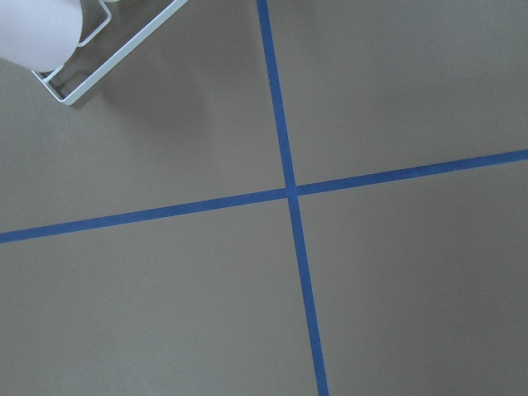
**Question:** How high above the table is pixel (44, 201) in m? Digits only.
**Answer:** 0.000

